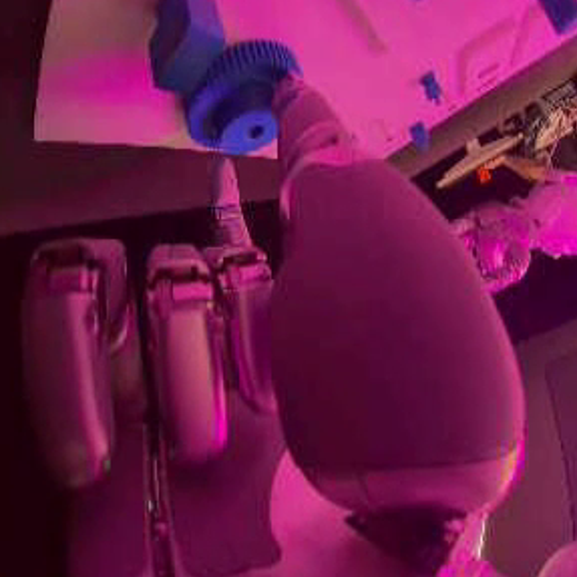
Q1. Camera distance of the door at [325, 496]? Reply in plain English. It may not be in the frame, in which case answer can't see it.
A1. can't see it

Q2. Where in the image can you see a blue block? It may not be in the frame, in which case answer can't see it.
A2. [185, 29]

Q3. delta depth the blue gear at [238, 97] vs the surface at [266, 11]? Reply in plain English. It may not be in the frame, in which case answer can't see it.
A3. 22 mm behind.

